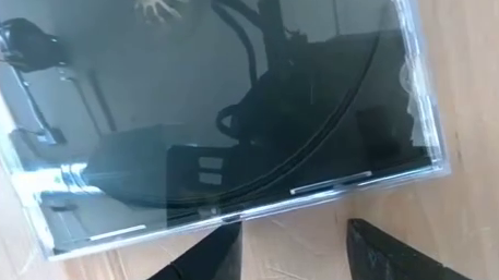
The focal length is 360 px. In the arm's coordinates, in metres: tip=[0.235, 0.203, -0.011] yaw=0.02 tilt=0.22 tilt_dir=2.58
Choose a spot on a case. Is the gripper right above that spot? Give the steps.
Case: pixel (199, 104)
Where the gripper would land: (299, 237)
Error right in the picture ≈ -0.030 m
Error up in the picture ≈ 0.041 m
Picture right, in the arm's axes = (cos(yaw), sin(yaw)) = (cos(0.02), sin(0.02)) = (1.000, 0.020)
Picture up, in the arm's axes = (-sin(yaw), cos(yaw)) = (-0.020, 1.000)
Move = error right * picture right + error up * picture up = -0.030 * (1.000, 0.020) + 0.041 * (-0.020, 1.000) = (-0.031, 0.040) m
New position = tip + move = (0.235, 0.203) + (-0.031, 0.040) = (0.204, 0.243) m
Distance to move = sqrt((-0.031)^2 + 0.040^2) = 0.051 m
Lined up (within 0.02 m)? 0.051 >= 0.02, so no
